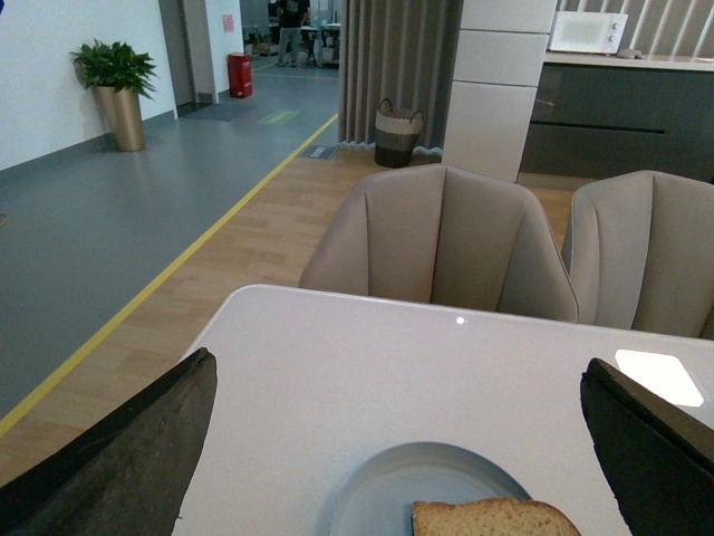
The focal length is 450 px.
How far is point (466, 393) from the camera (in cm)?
56.7
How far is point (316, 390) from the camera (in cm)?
56.8
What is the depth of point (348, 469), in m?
0.462
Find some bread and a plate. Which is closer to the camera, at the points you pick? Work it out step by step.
Bread: at (489, 516), depth ≈ 36.1 cm
Plate: at (407, 474), depth ≈ 45.5 cm
Compare the depths: 36.1 < 45.5
Closer to the camera: bread
